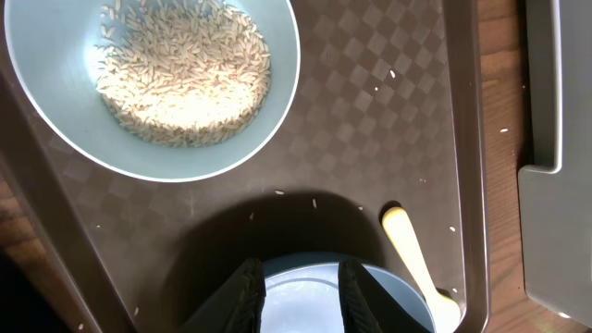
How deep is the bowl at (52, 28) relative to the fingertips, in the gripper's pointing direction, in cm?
Approx. 7.6 centimeters.
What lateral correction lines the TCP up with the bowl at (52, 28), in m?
Roughly 0.110 meters to the left.
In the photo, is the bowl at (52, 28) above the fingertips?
Yes.
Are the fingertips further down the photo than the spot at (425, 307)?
No.
